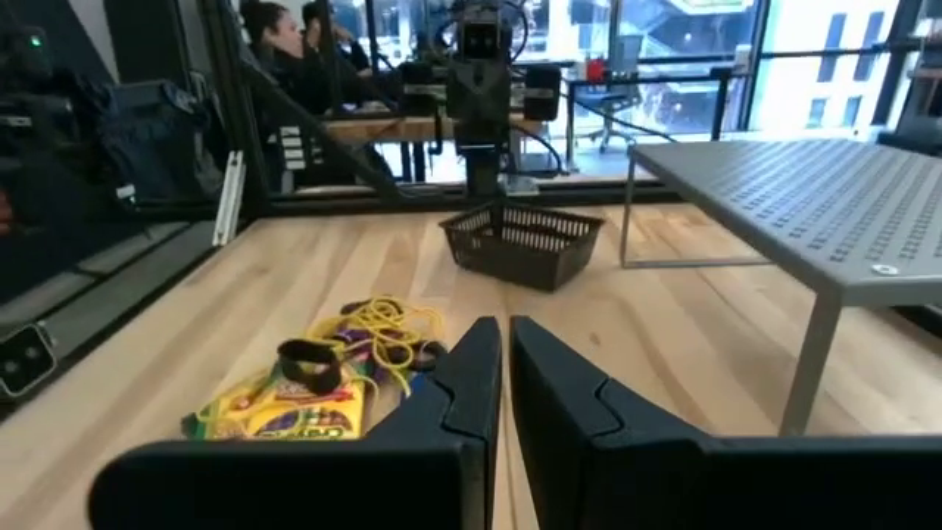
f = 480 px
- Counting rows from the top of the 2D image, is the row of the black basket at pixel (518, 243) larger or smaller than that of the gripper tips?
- smaller
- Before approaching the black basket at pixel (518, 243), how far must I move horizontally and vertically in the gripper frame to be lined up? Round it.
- right by 4 cm, down by 10 cm
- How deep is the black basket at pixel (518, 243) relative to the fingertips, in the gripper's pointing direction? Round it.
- 38 cm
